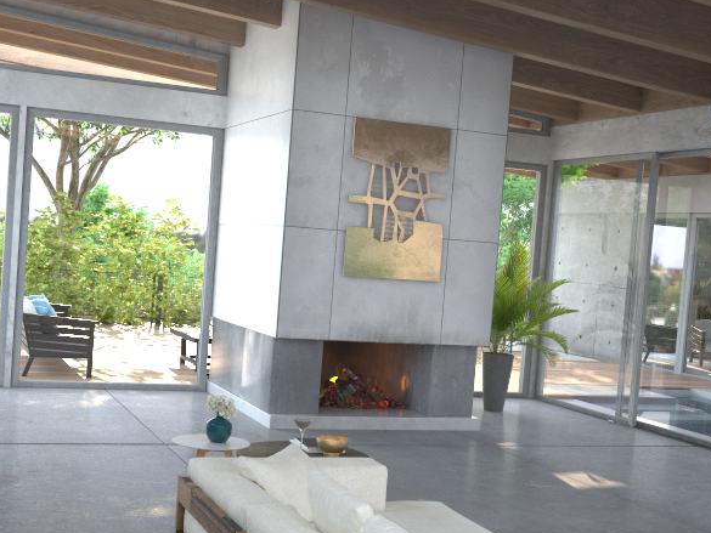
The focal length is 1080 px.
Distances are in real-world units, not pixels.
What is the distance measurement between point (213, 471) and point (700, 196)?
6832 millimetres

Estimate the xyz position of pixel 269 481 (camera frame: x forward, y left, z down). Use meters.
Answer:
(4.69, 0.38, 0.94)

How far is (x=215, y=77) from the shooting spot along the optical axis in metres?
10.9

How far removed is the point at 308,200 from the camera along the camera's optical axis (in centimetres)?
907

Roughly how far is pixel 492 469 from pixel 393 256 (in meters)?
2.19

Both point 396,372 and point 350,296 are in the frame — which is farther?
point 396,372

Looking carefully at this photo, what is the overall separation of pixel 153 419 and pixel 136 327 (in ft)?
6.17

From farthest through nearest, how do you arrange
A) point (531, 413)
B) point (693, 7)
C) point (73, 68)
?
point (531, 413), point (73, 68), point (693, 7)

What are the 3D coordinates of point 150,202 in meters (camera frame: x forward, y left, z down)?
(10.72, 2.05, -0.64)

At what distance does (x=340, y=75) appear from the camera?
913cm

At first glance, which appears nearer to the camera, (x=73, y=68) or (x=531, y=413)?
(x=73, y=68)

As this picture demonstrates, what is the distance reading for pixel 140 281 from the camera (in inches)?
422

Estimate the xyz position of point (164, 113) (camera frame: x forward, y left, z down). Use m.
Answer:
(10.67, 1.89, -1.51)

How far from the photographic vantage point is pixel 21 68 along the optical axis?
10.2m

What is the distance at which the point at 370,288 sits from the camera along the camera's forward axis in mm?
9317

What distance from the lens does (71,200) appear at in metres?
10.4

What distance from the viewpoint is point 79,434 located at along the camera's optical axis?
26.6 feet

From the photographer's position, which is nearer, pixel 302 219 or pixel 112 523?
pixel 112 523

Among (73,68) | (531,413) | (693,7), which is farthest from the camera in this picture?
(531,413)

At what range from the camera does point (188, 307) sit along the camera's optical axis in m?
10.9

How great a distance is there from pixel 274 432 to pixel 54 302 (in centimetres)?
293

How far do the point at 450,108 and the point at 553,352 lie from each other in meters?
2.93

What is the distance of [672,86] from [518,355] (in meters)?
3.88
